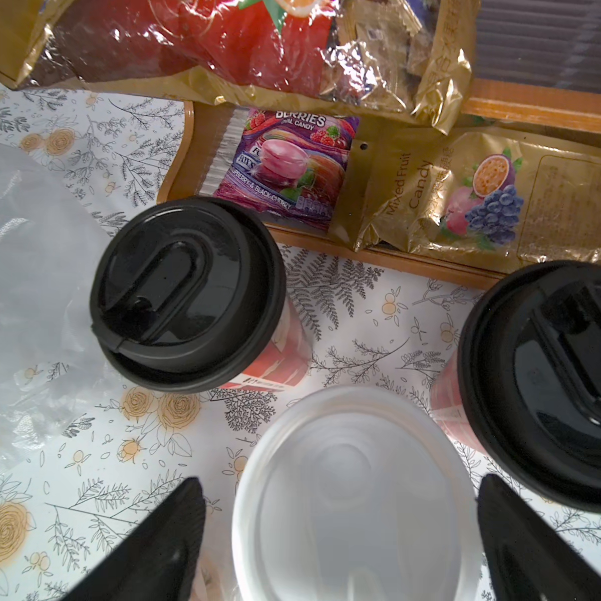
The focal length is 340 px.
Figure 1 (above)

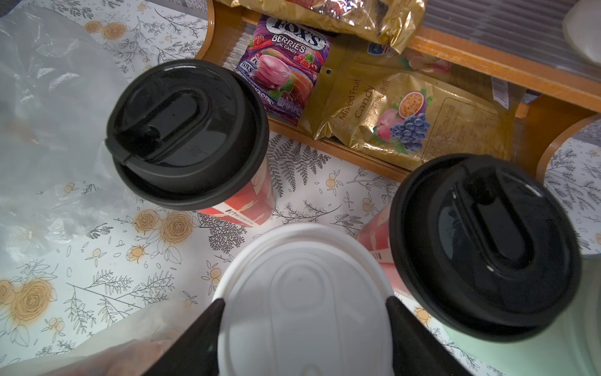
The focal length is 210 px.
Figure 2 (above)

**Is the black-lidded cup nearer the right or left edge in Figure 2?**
left

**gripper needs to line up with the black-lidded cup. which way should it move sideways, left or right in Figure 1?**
right

